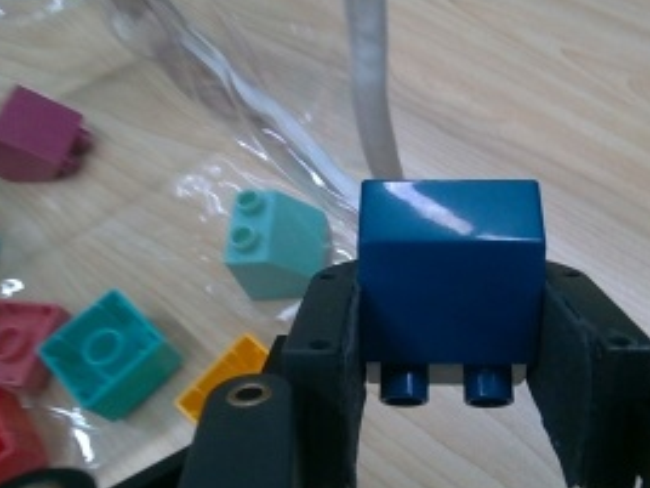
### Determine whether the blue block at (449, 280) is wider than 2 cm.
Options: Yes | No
Yes

